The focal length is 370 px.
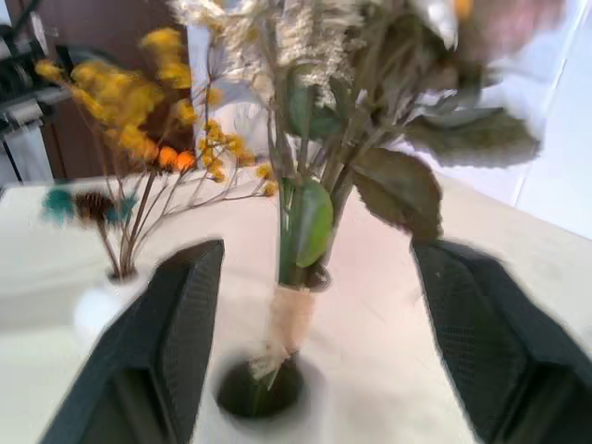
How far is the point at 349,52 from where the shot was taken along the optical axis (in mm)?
112

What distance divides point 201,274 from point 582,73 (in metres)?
0.711

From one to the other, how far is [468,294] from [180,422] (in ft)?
0.202

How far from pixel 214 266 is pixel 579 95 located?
698mm

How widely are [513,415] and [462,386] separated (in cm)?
1.1

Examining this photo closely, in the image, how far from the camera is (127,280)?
390mm

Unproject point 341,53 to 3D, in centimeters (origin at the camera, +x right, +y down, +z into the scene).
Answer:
(1.6, -5.2, 11.3)

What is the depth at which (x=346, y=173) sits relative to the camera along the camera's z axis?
0.440 feet

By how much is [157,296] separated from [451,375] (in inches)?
2.55

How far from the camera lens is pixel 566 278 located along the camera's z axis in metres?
0.474

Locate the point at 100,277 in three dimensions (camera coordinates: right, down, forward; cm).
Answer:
(-20.6, 6.0, 39.3)

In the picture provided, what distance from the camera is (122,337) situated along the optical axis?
63 mm

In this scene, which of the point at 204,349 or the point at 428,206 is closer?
the point at 204,349

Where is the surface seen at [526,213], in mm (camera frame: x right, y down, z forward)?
(435, -16, 665)

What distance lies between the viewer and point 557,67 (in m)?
0.580

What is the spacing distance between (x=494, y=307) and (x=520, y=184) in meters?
0.718

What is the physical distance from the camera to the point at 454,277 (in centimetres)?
7.9

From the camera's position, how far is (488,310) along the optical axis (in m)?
0.067

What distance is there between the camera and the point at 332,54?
113 millimetres
